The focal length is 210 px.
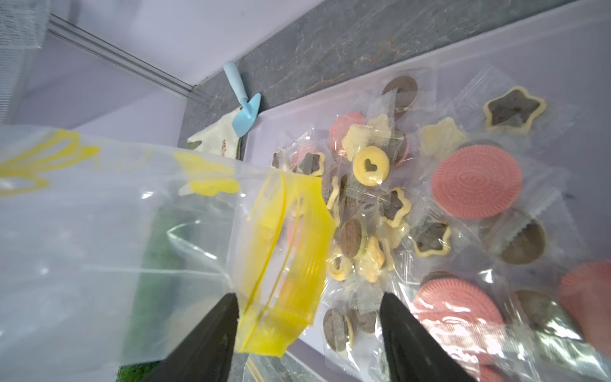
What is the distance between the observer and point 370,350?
0.175 m

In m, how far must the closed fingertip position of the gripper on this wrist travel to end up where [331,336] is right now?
0.136

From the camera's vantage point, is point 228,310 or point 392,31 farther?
point 392,31

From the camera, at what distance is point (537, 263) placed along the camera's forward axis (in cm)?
11.7

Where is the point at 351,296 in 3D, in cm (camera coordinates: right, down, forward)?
(4.0, 9.3, 19.2)

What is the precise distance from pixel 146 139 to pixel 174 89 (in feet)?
0.554

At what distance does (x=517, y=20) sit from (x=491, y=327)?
196mm

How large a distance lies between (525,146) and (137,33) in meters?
0.703

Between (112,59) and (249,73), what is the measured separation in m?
0.432

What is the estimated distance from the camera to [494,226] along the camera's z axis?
12.7cm

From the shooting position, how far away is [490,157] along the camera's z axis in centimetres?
13.3

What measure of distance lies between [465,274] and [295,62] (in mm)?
319

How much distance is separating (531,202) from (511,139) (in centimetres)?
4.3

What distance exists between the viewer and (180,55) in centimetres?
53.8

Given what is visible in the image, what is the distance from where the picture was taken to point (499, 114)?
0.486ft

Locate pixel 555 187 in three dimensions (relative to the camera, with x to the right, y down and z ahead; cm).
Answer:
(14.5, 0.1, 12.4)

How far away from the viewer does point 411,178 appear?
178 millimetres

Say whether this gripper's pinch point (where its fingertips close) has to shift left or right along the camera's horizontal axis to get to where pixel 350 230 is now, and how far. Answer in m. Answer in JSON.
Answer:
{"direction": "right", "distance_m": 0.038}

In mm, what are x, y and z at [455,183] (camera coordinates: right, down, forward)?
(99, -1, 143)

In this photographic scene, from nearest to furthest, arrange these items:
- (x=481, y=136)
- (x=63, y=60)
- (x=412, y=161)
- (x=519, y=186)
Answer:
(x=519, y=186) → (x=481, y=136) → (x=412, y=161) → (x=63, y=60)

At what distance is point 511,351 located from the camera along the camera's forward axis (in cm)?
11.3

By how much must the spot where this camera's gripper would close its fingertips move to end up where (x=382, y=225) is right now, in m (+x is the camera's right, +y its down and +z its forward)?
(0.060, -0.021, 0.076)

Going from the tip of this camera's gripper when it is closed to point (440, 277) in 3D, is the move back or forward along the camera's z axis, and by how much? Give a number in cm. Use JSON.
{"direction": "forward", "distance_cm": 4.7}

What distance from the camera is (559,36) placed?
138mm

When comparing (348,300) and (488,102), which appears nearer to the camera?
(488,102)

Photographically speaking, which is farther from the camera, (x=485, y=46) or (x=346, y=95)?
(x=346, y=95)

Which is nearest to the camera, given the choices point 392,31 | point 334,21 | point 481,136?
point 481,136
